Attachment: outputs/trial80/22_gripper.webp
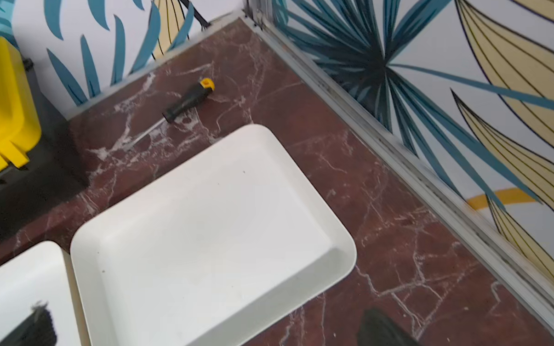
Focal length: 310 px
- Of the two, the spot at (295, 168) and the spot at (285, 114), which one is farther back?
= spot at (285, 114)
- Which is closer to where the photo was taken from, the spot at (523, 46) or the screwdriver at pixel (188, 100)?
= spot at (523, 46)
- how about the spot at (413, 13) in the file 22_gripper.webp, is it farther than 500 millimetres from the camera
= no
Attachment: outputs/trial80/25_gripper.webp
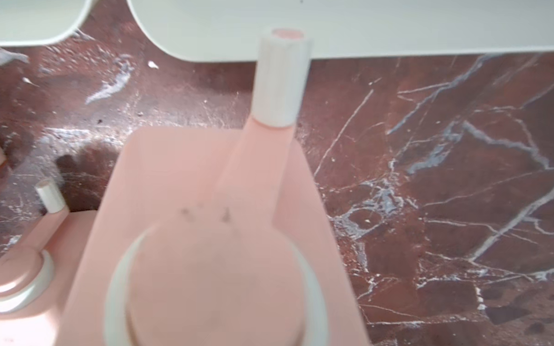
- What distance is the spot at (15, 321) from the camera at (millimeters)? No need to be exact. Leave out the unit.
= 137
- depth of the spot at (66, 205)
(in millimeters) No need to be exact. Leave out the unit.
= 184
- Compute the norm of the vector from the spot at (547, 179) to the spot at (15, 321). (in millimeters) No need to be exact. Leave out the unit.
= 310
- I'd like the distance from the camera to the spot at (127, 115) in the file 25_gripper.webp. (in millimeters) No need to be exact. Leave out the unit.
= 167
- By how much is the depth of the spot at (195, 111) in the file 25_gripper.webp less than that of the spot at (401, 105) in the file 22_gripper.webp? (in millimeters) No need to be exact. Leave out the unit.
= 260
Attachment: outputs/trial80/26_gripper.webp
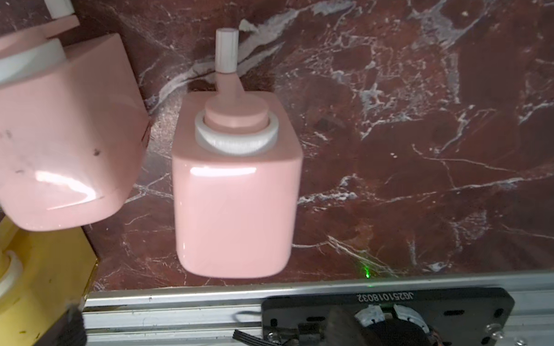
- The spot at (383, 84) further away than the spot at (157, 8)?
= yes
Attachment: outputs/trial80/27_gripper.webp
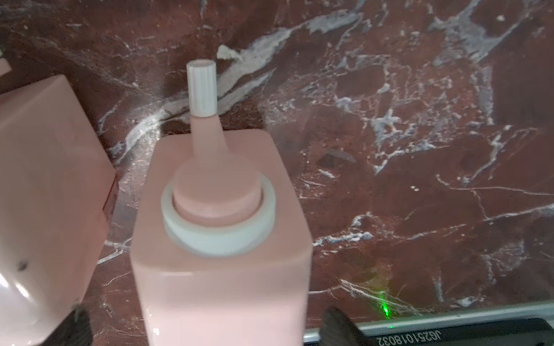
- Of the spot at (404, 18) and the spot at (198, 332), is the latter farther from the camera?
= no
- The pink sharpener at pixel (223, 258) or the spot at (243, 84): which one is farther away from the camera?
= spot at (243, 84)
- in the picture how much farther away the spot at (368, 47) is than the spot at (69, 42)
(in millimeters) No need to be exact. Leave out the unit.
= 32
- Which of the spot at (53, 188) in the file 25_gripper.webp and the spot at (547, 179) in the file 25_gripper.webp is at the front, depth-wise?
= spot at (53, 188) in the file 25_gripper.webp
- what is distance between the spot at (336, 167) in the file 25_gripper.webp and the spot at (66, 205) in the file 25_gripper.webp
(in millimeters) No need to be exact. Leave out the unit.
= 178
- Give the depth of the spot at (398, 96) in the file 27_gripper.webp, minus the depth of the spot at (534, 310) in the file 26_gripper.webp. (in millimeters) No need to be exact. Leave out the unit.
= -173
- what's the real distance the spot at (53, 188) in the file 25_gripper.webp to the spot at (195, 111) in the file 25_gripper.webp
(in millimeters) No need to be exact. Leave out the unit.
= 103
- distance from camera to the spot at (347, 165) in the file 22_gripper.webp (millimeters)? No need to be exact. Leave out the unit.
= 407
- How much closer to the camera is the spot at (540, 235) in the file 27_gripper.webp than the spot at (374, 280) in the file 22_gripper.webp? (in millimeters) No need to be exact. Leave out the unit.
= 124
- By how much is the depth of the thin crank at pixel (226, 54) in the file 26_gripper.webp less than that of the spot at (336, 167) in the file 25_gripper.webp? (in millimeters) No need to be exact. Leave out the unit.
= 53
